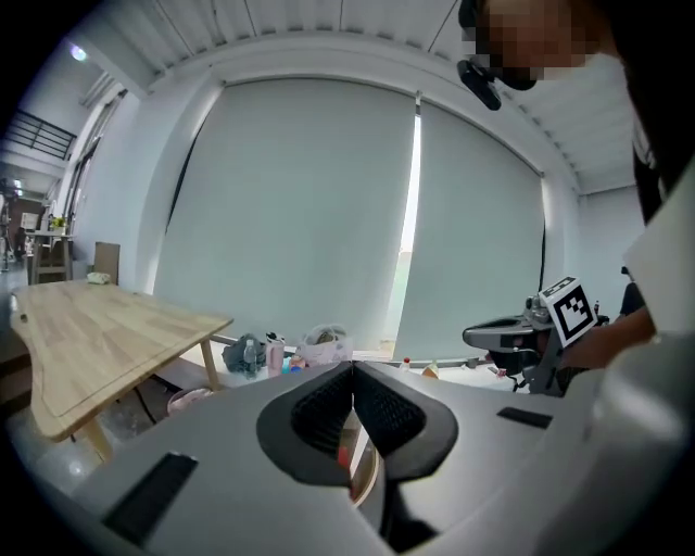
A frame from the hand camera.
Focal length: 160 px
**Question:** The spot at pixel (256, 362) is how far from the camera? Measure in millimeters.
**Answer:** I'd say 778 mm.

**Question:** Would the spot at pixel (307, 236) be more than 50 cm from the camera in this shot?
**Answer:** yes

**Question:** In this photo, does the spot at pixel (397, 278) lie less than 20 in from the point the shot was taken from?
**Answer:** no

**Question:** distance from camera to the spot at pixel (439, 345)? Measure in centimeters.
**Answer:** 101.7 cm from the camera.

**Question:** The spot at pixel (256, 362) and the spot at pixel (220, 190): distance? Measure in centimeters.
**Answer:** I'd say 105.9 cm.

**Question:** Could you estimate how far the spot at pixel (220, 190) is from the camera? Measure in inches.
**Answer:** Its depth is about 31.4 in.

